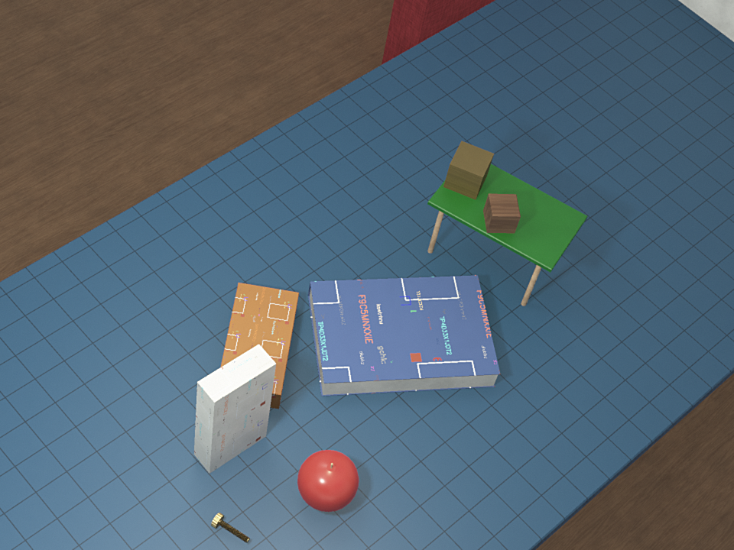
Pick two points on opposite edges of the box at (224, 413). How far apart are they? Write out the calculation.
Actual span ≈ 12.2 cm
Edges: (195, 433), (273, 381)
Span in the image = √((273 - 195)² + (433 - 381)²) = 94 px
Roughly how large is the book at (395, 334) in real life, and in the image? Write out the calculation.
Actual span ≈ 24.8 cm
Edges: (313, 339), (490, 329)
Span in the image = √((490 - 313)² + (339 - 329)²) = 177 px
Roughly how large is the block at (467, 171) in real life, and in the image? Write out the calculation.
Actual span ≈ 6.8 cm
Edges: (459, 192), (477, 147)
Span in the image = √((477 - 459)² + (192 - 147)²) = 48 px
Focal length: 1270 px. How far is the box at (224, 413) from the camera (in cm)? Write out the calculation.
Distance = focal length × actual span / span in the image = 1270 × 12.2 / 94 = 164.8 cm
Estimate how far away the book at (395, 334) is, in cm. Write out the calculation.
Distance = focal length × actual span / span in the image = 1270 × 24.8 / 177 = 177.9 cm
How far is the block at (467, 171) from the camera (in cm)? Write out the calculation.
Distance = focal length × actual span / span in the image = 1270 × 6.8 / 48 = 179.9 cm
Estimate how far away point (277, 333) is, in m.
1.713
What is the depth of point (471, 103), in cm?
206.8
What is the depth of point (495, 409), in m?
1.732
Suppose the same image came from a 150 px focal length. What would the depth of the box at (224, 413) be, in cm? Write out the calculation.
Distance = focal length × actual span / span in the image = 150 × 12.2 / 94 = 19.5 cm
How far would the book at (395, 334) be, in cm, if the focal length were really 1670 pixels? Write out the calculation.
Distance = focal length × actual span / span in the image = 1670 × 24.8 / 177 = 234.0 cm
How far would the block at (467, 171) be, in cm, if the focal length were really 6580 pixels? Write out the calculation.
Distance = focal length × actual span / span in the image = 6580 × 6.8 / 48 = 932.2 cm
